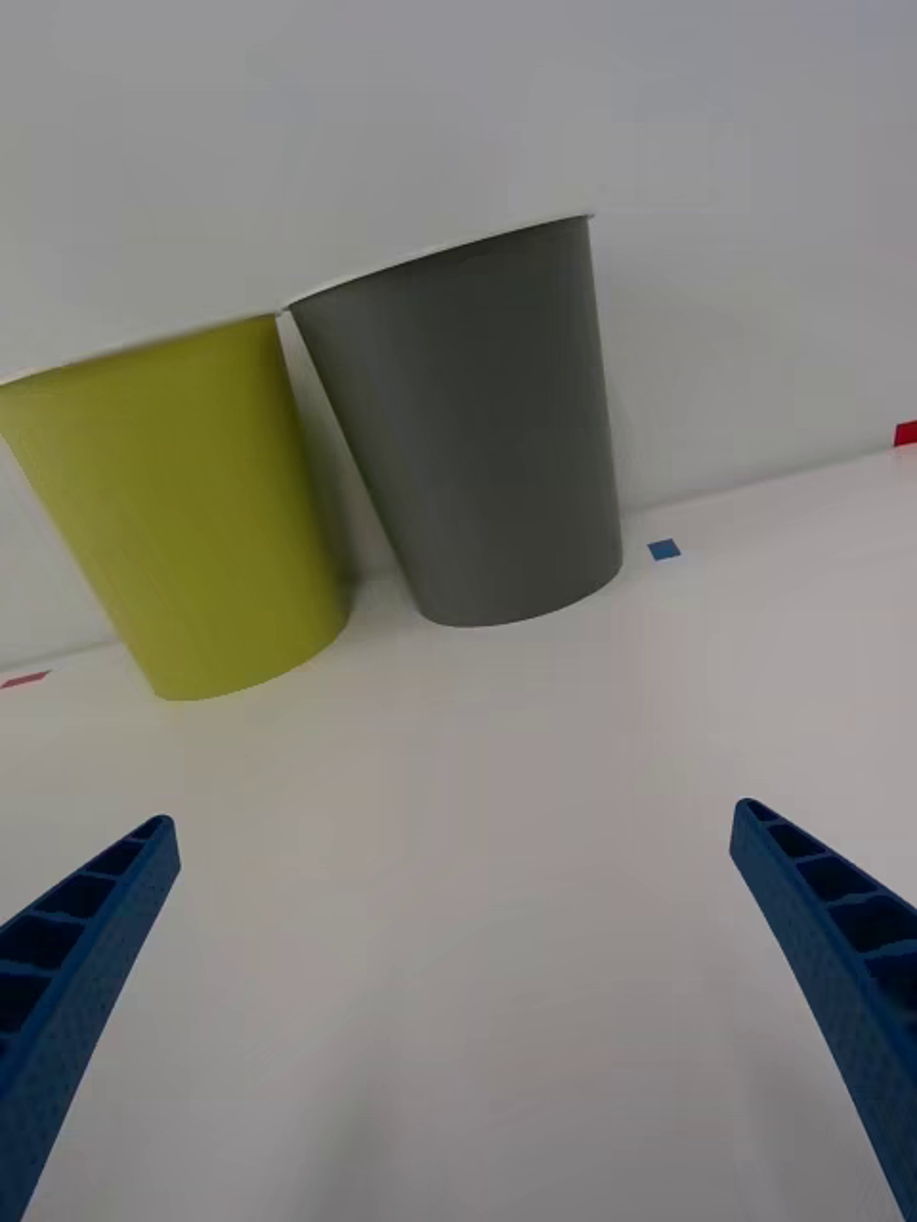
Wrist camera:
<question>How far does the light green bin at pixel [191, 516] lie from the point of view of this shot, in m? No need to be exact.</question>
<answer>Around 0.47 m.</answer>
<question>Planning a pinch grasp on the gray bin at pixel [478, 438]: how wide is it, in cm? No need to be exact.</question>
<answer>Looks like 17 cm.</answer>
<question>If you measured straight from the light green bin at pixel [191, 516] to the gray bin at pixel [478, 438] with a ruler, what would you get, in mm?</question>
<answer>Just about 186 mm.</answer>
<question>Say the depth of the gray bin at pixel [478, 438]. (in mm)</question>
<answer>That's 448 mm.</answer>
